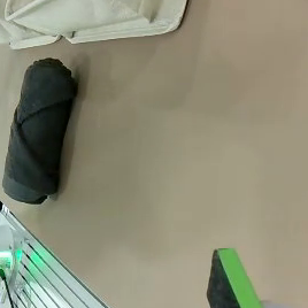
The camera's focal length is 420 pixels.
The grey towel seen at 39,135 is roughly eight centimetres across.
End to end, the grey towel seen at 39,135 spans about twenty-one centimetres.
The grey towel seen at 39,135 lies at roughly fifty-eight centimetres from the camera.
